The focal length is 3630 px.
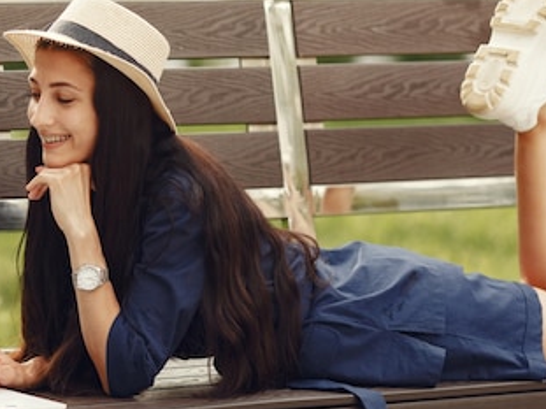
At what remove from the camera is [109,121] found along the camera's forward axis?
6794mm

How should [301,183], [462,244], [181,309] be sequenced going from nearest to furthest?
[181,309]
[301,183]
[462,244]

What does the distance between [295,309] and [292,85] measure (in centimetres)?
181

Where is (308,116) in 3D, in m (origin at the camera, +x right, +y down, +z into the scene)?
(0.08, -0.21, 8.66)

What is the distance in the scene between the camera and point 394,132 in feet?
28.9

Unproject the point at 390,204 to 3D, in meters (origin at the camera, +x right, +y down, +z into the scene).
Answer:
(0.28, 0.00, 8.79)

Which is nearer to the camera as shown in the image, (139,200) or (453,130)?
(139,200)

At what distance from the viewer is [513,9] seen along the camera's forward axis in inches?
294

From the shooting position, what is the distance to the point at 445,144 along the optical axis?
8.90 metres

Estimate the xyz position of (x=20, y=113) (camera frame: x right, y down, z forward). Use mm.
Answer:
(-569, -205, 8155)

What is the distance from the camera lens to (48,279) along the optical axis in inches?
277

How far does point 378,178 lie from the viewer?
28.7ft

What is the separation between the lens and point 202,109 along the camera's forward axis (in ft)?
27.7

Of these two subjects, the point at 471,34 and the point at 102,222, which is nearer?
the point at 102,222

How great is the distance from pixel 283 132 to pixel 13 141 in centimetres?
79

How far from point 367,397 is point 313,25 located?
222 cm

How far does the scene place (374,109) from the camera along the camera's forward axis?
8.80 m

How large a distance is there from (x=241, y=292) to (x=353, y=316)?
0.37 meters

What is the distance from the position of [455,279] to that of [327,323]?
1.47 feet

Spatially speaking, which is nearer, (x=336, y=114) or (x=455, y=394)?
(x=455, y=394)

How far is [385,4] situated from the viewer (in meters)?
8.89

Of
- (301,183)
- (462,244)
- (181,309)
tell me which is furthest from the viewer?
(462,244)

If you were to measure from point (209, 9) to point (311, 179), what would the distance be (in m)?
0.47
